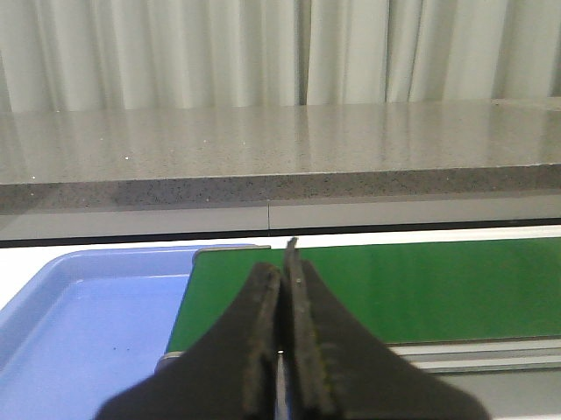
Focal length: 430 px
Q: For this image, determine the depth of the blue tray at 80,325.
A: It's 44.1 cm away.
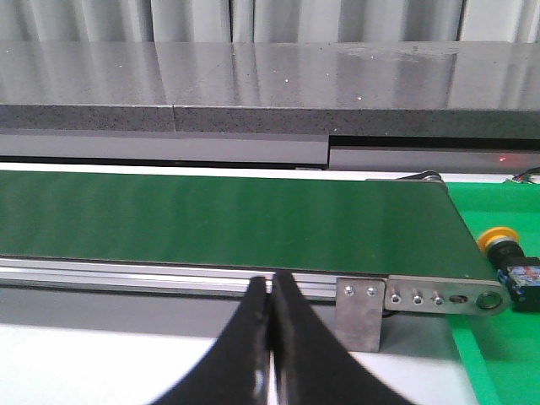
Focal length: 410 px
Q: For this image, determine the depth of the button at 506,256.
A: It's 36.9 cm away.
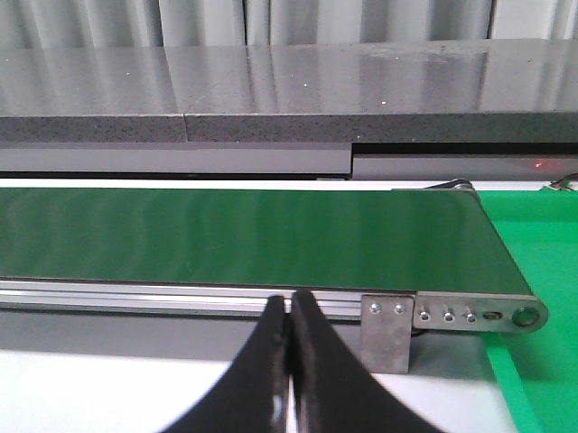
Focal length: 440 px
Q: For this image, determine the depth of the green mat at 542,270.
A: It's 41.3 cm away.
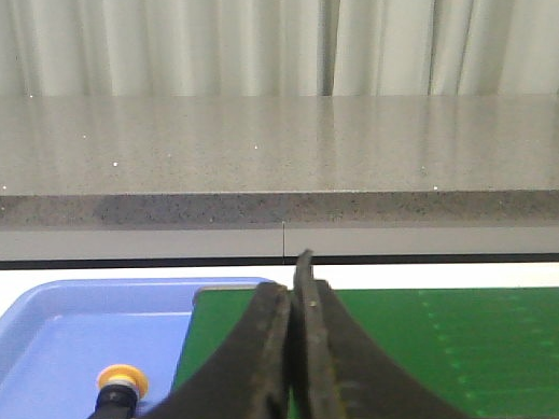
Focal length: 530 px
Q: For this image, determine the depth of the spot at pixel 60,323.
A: It's 53.7 cm away.
